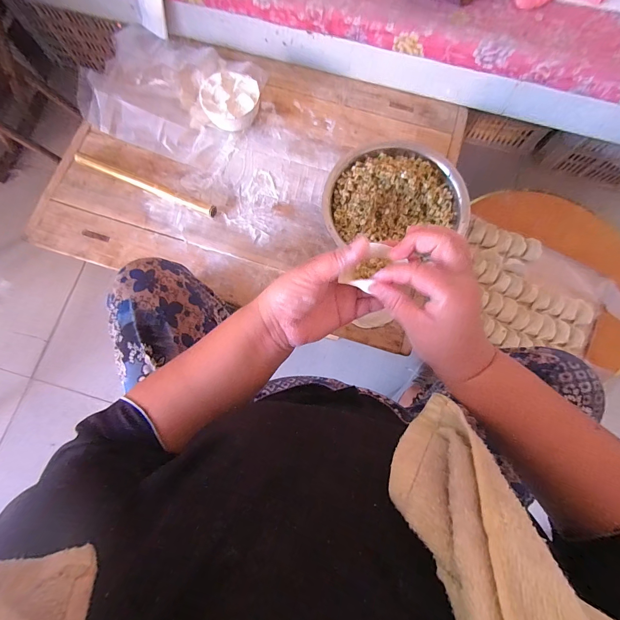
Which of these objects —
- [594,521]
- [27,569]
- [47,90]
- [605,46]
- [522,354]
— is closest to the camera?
[27,569]

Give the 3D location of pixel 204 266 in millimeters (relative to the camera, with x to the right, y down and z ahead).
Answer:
(-205, -84, 610)

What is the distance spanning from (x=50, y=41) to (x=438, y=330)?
1.42m

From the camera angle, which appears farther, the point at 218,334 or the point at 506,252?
the point at 506,252

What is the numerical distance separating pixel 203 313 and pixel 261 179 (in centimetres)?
34.9

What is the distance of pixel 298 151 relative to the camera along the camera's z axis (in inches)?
26.36

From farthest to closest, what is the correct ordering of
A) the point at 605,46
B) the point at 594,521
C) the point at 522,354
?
the point at 605,46 → the point at 522,354 → the point at 594,521

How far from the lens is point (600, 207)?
3.401 feet

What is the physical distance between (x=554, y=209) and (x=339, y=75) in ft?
1.99

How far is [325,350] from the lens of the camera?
2.913 ft

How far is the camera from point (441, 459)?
9.40 inches

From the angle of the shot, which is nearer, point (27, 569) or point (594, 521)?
point (27, 569)

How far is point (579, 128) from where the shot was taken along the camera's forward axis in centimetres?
67.7

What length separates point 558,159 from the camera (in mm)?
966

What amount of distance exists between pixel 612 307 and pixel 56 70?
1777mm

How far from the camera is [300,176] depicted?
65.8 cm

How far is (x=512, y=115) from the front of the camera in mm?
681

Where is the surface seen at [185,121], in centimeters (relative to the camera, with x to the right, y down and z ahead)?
(-26.5, -40.0, 66.6)

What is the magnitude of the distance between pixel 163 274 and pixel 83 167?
411 mm

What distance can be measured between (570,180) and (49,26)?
162.3cm

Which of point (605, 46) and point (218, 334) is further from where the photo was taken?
point (605, 46)

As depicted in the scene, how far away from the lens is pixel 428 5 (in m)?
0.59

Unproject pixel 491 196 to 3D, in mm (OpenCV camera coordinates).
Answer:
(459, -286, 791)
